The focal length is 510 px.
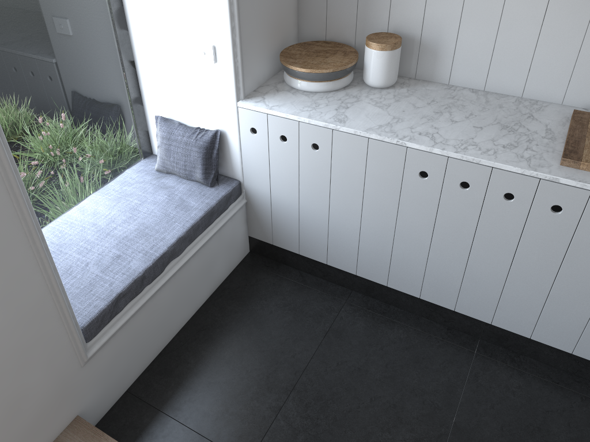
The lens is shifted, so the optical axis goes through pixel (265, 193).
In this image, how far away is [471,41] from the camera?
214 cm

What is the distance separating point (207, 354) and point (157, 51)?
54.5 inches

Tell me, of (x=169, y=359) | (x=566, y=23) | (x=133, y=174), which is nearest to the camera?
(x=566, y=23)

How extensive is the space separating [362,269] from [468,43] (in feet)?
3.59

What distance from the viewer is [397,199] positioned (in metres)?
2.06

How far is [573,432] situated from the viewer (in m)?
1.89

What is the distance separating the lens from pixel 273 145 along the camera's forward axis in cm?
226

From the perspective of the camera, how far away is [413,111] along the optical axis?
2.10 metres

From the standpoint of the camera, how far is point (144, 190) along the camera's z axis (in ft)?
7.99

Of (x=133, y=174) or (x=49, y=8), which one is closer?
(x=49, y=8)

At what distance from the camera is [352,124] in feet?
6.66

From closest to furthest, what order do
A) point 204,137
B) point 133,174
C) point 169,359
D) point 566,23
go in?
point 566,23 → point 169,359 → point 204,137 → point 133,174

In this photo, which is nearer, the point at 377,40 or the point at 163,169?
the point at 377,40

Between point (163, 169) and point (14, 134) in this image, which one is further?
point (163, 169)

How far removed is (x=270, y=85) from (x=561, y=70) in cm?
120

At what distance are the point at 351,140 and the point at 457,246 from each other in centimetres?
60

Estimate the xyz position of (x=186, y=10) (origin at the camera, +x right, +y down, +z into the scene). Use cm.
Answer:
(-33, -76, 212)

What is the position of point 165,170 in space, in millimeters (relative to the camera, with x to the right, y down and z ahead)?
(-497, -115, 2529)

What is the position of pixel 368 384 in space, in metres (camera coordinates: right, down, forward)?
(0.42, 0.78, 2.08)

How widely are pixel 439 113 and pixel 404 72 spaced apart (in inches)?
15.1

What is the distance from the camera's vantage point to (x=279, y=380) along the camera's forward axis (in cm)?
212

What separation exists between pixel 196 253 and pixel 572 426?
1.63m

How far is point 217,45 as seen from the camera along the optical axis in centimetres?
213
